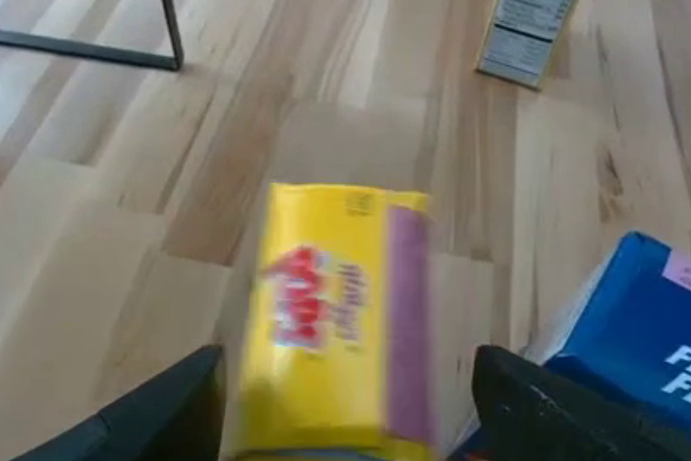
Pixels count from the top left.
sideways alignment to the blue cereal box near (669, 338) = right by 7 cm
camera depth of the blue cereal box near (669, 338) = 12 cm
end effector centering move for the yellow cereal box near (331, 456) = left by 1 cm, then down by 1 cm
